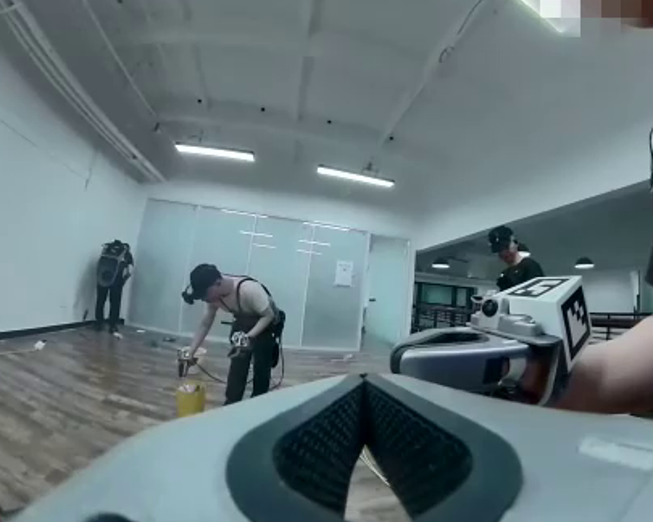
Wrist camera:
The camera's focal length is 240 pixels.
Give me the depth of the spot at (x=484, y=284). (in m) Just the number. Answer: 5.39
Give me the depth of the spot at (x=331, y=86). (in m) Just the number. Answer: 2.94
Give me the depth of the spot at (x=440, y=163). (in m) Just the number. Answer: 4.05
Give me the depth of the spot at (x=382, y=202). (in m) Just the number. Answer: 4.99
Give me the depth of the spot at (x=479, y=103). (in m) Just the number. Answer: 2.59
